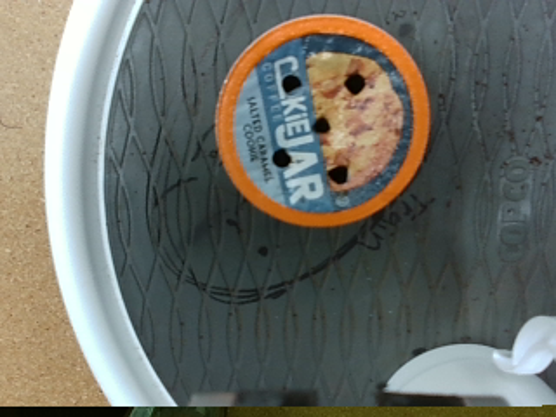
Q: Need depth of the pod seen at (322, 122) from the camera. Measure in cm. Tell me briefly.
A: The camera sees the pod seen at (322, 122) at a depth of 13.0 cm.
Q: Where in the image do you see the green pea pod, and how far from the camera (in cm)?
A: I can't see the green pea pod here.
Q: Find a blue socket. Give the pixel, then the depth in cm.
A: I can't see the blue socket here.
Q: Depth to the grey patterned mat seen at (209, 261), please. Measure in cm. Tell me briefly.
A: Along the camera's viewing axis, the grey patterned mat seen at (209, 261) is 18.1 cm out.
